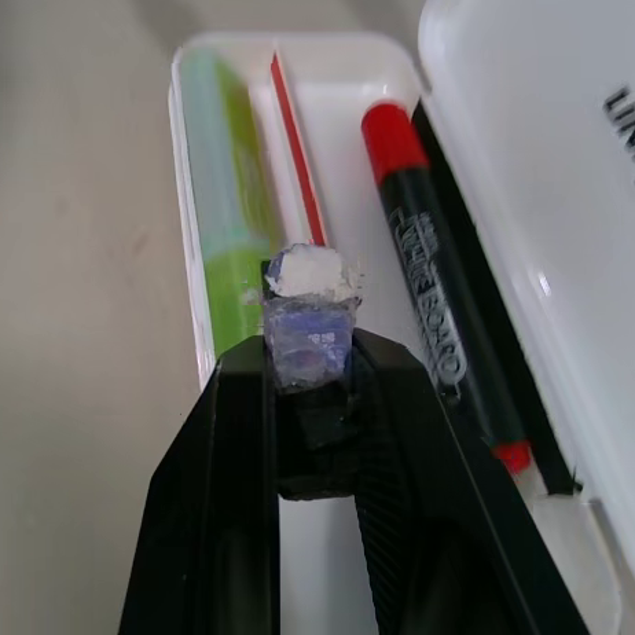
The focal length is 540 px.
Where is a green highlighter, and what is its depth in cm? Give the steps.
Location: (237, 219)
Opposite edges: (194, 204), (269, 193)
Span in the image = sqrt((269 - 194)^2 + (204 - 193)^2) = 76 px
Real span ≈ 2.5 cm
Depth = focal length * real span / span in the image = 540 * 2.5 / 76 = 17.8 cm
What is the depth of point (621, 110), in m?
0.144
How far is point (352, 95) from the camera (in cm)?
22.1
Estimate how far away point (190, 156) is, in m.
0.181
